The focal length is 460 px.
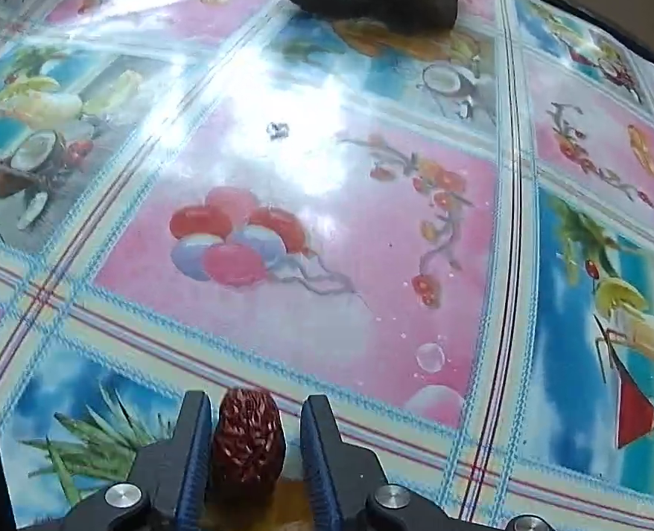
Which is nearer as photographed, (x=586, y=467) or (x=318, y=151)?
(x=586, y=467)

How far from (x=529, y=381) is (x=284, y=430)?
0.086 m

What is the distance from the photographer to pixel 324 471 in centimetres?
8.8

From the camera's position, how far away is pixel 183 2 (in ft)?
0.806

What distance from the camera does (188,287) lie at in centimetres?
14.1

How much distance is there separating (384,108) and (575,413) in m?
0.155

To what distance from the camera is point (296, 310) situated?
0.473 ft

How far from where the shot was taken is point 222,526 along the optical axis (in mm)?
106

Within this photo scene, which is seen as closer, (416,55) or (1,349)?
(1,349)

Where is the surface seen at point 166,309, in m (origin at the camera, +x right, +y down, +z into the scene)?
(-0.050, 0.013, 0.136)

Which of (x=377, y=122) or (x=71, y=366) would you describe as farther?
(x=377, y=122)

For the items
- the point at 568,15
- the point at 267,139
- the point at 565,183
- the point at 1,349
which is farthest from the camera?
the point at 568,15

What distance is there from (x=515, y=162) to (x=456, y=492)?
0.501ft

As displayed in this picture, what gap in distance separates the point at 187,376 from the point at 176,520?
62 mm

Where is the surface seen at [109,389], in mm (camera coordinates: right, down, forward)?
(-63, 36, 120)

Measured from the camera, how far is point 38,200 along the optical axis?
0.490 feet

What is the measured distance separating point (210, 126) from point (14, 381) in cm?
12.7

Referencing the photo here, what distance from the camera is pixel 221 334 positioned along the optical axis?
0.135 m

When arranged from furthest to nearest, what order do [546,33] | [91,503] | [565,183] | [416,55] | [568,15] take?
1. [568,15]
2. [546,33]
3. [416,55]
4. [565,183]
5. [91,503]

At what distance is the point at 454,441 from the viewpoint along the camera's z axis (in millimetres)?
130

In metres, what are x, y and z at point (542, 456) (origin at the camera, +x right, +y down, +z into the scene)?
(0.075, 0.061, 0.132)

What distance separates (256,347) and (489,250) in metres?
0.097

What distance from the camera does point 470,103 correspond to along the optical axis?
22.7 centimetres
